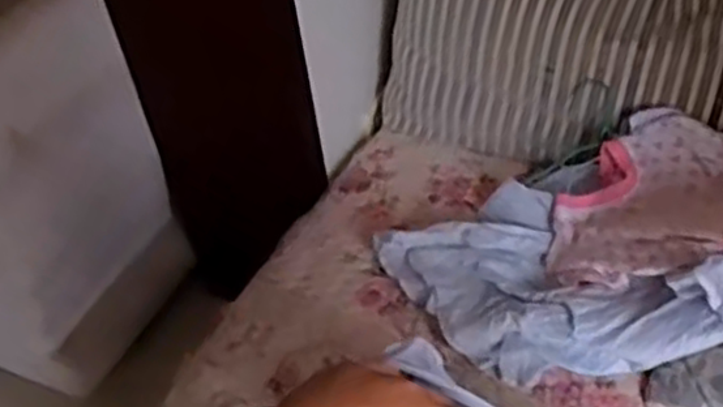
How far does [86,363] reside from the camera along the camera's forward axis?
5.151 feet

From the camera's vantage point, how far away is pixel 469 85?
137.8 cm

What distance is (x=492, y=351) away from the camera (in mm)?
1080

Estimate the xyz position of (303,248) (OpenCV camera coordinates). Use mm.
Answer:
(-83, 66, 1285)

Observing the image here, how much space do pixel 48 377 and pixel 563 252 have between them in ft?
3.007

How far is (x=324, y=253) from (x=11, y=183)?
17.61 inches

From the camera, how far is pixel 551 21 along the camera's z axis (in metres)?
1.276

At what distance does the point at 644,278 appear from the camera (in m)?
1.088

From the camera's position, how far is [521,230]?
3.978 feet

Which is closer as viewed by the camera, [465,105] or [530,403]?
[530,403]

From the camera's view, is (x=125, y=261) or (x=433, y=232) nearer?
(x=433, y=232)

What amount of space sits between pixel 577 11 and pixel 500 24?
119 millimetres

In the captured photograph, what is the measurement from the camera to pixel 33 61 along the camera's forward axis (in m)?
1.143

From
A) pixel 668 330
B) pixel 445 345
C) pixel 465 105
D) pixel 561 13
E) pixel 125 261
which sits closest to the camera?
pixel 668 330

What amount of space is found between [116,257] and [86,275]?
0.201ft

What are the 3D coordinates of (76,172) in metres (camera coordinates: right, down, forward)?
(-0.424, -0.046, 1.337)

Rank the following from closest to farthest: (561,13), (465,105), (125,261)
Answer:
(561,13) < (465,105) < (125,261)

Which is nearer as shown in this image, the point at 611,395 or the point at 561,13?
the point at 611,395

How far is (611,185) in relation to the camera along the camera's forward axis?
118.9cm

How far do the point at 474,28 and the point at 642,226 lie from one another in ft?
1.397

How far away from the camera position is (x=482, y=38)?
1.343 m

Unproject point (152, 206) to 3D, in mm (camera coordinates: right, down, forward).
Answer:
(-364, 6, 1556)

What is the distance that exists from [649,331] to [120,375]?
39.33 inches
